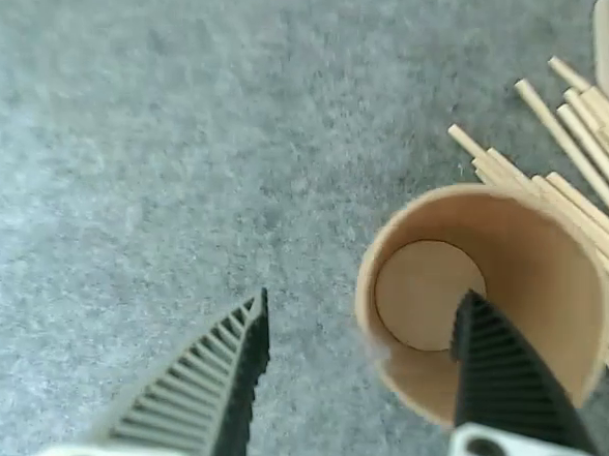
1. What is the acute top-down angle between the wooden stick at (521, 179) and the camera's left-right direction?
50°
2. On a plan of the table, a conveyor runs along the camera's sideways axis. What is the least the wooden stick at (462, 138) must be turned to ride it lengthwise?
49°
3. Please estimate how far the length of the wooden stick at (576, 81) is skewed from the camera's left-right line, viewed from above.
44°
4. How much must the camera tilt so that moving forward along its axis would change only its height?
8°
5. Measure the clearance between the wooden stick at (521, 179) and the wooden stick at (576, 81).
6 centimeters
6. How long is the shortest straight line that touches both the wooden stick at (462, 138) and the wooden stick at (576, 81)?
6 centimeters
